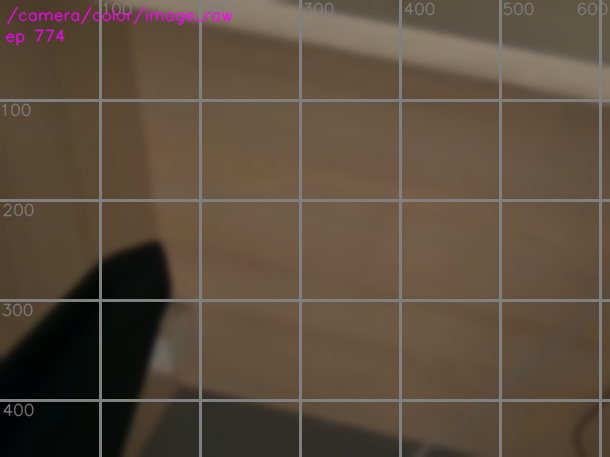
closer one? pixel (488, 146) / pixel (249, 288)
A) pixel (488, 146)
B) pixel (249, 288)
A
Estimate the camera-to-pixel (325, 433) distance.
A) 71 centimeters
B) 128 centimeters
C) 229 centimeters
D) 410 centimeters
B
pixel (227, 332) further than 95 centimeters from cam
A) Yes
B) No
A
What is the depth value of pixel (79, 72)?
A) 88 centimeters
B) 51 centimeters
A
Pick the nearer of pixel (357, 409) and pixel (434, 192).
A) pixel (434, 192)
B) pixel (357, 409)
A
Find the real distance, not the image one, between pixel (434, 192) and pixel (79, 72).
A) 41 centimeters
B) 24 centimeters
A
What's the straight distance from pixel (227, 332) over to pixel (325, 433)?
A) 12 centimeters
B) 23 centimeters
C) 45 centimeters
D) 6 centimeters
B
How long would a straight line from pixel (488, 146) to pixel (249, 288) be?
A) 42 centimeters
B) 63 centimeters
A
